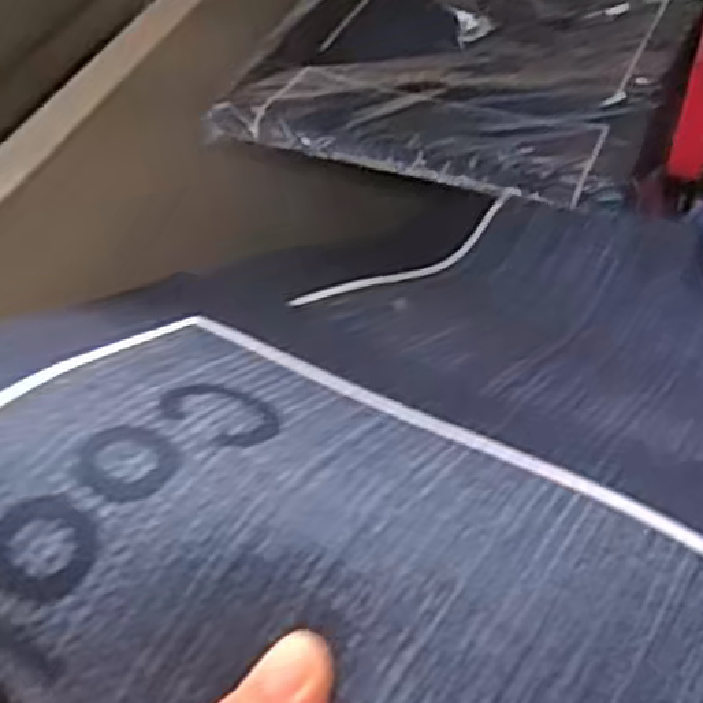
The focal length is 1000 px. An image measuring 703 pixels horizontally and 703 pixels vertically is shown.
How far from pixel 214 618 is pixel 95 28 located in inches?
56.70

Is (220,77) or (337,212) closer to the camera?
(337,212)

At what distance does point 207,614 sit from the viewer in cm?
26.0

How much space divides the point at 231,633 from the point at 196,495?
38 mm

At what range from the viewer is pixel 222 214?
1.055 meters

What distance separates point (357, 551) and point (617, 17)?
3.557ft

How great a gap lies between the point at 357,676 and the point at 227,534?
1.97 inches

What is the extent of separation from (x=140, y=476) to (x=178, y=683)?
0.056 metres

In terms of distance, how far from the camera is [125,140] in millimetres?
1091

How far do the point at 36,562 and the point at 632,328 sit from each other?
12.51 inches

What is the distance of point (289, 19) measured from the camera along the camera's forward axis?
47.27 inches

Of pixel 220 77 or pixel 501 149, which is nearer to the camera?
pixel 501 149

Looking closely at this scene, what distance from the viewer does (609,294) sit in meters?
0.508

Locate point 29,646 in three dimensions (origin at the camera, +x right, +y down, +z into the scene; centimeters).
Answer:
(-8.1, 7.4, 25.6)

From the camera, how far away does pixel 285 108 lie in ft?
3.424

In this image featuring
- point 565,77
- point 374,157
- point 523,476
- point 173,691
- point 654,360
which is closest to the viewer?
point 173,691

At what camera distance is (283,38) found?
1184mm

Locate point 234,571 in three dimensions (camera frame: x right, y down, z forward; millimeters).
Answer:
(-30, 57, 263)

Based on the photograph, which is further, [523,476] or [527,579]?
[523,476]

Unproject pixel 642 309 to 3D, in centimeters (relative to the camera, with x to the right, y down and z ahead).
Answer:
(14.7, -2.1, 49.6)

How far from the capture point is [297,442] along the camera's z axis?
0.298m

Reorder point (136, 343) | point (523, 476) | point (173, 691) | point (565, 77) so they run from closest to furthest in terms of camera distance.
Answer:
point (173, 691) < point (523, 476) < point (136, 343) < point (565, 77)

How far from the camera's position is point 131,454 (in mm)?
283
